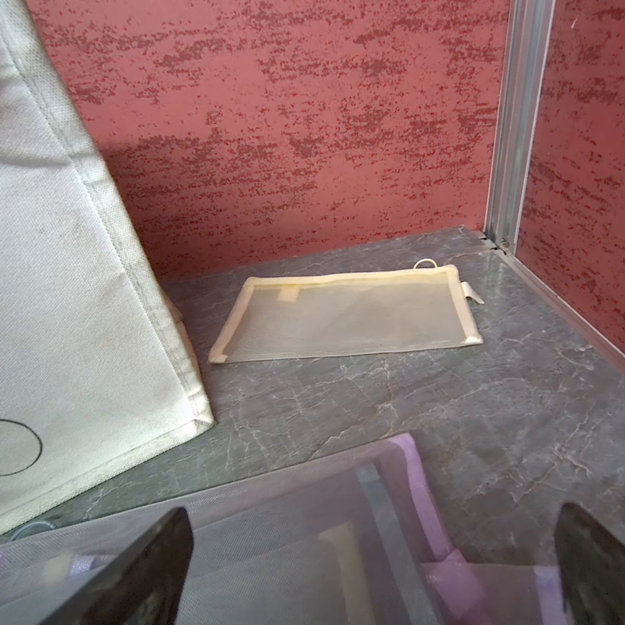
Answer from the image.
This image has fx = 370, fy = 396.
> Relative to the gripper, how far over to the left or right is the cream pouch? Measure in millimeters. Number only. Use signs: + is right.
-20
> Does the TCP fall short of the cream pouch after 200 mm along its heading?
yes
